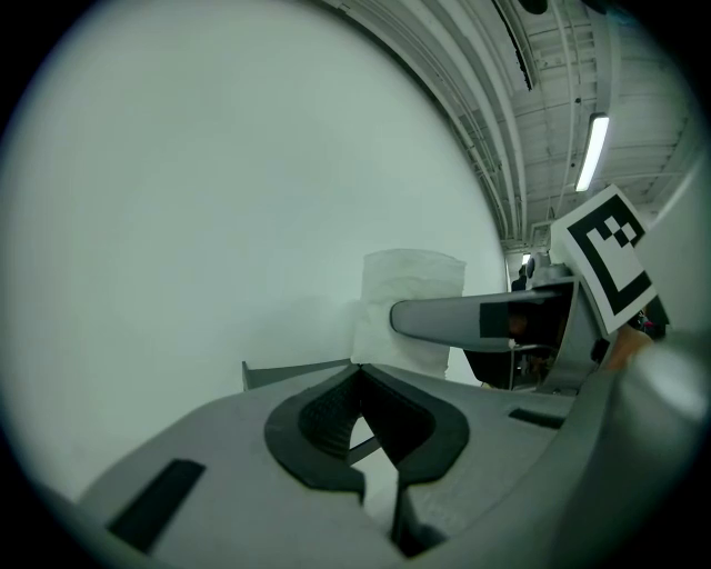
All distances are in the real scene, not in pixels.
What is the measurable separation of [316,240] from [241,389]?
0.188 meters

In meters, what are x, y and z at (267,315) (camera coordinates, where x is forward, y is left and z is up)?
(0.160, 0.093, -0.033)

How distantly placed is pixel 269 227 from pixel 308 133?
0.550 ft

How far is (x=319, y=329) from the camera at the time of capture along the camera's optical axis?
0.648 feet

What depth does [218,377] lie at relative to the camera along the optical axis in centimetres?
12.2

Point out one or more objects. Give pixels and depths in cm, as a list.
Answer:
- holder plate (290, 372): 15.9 cm
- roll (413, 273): 12.0 cm

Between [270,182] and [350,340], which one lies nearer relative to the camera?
[270,182]

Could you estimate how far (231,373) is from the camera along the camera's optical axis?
0.131 m

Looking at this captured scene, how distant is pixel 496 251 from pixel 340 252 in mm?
2286

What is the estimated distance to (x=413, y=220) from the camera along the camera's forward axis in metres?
0.358

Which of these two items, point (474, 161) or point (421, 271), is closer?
point (421, 271)

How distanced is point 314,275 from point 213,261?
0.109 metres

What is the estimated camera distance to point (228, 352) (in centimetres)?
13.2

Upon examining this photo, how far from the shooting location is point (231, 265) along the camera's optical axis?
0.140m

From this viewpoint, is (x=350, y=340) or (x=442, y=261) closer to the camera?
(x=442, y=261)

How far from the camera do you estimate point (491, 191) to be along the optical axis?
1652mm

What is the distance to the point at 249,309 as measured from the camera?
0.490 ft

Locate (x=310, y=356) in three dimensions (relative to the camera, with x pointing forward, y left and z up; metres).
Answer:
(0.187, 0.055, -0.087)
